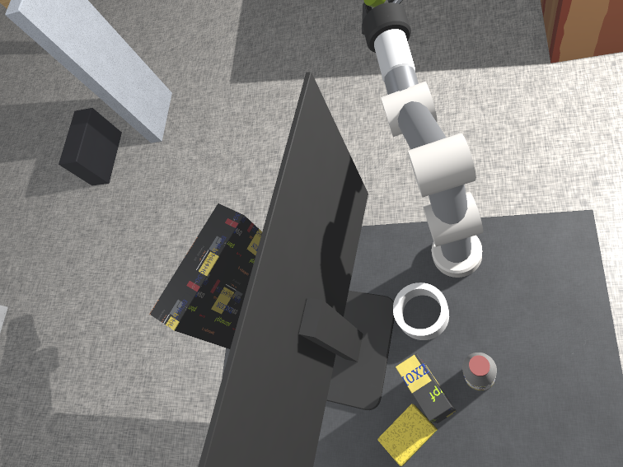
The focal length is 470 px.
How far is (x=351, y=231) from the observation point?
0.88 m

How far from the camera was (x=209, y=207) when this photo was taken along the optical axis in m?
2.02

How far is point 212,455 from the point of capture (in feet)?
1.62

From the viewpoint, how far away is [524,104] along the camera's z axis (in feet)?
5.68

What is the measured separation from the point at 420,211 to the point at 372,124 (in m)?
0.44

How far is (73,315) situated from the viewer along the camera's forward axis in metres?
2.03

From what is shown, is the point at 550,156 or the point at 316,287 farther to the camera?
the point at 550,156

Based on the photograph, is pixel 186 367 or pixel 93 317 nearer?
pixel 186 367

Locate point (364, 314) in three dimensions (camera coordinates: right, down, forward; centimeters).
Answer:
(10.6, 16.1, 93.9)

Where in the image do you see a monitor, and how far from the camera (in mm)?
[297,325], 679 mm

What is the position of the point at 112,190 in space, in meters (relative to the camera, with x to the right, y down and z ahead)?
(-0.947, -0.204, 2.239)

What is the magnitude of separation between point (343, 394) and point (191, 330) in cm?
32.3

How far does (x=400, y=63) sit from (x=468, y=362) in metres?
0.51

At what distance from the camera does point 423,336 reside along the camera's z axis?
2.813ft

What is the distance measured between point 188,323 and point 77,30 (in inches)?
61.06

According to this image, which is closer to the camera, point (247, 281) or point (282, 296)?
point (282, 296)

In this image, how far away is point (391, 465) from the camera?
83.2cm

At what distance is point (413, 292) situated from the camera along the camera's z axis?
0.90m

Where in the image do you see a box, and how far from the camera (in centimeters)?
(425, 389), 71.1 centimeters
